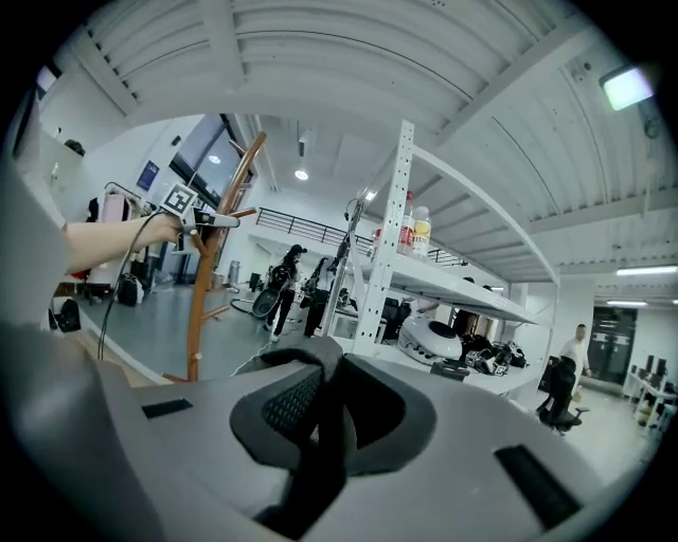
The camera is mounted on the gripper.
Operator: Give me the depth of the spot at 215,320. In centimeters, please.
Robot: Depth: 241.4 centimeters.
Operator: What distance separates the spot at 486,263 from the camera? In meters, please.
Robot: That's 1.131 meters.
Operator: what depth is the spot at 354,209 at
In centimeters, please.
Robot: I'd say 98.6 centimeters.
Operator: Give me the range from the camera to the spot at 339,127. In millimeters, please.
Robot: Looks like 1096 millimeters.
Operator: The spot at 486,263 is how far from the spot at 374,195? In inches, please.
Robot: approx 48.4 inches
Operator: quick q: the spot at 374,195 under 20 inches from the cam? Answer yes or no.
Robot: no
